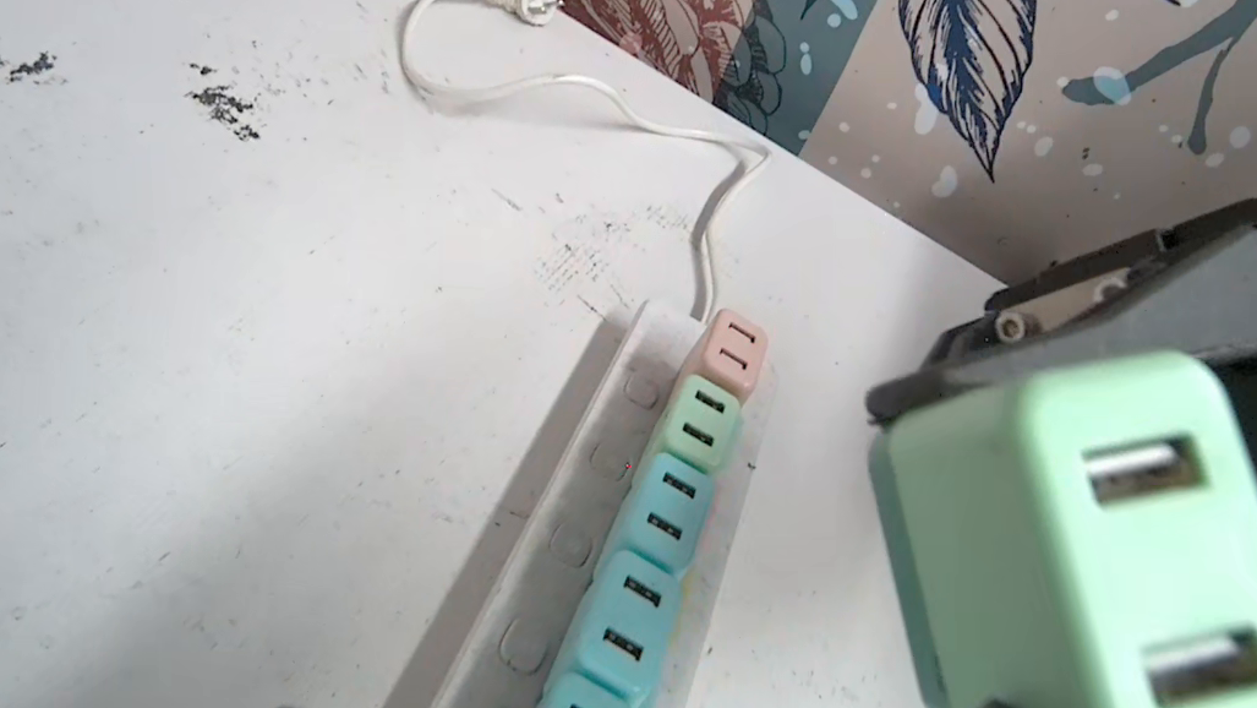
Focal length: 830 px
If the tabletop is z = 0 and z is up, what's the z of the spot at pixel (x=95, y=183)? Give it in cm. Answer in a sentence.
Its height is 0.0 cm.

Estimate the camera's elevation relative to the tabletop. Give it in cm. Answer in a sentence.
It's 30.7 cm up.

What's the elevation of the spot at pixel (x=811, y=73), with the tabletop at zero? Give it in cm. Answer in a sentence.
Its height is 3.5 cm.

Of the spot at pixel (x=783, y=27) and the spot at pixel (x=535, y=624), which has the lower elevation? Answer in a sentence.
It's the spot at pixel (x=535, y=624).

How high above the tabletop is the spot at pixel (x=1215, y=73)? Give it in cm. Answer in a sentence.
Its height is 17.3 cm.

